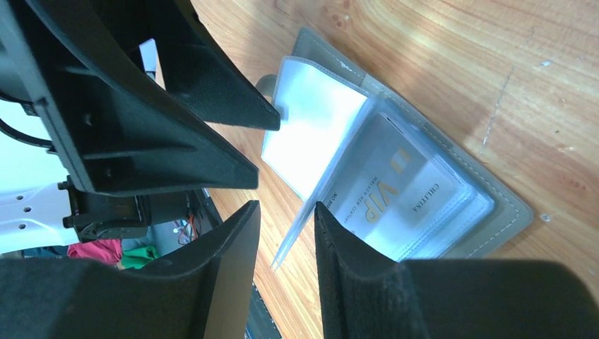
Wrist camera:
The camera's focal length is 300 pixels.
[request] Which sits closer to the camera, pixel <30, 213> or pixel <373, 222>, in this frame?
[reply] Pixel <373, 222>.
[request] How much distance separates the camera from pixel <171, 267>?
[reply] Around 6.9 cm.
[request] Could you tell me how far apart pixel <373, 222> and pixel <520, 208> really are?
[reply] Around 7.5 cm.
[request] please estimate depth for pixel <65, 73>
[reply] Around 11.8 cm.
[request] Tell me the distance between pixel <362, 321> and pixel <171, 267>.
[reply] Around 4.3 cm.
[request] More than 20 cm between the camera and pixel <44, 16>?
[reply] No.
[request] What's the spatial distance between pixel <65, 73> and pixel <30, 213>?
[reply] Around 29.4 cm.
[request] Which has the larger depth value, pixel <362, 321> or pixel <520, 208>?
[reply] Pixel <520, 208>.
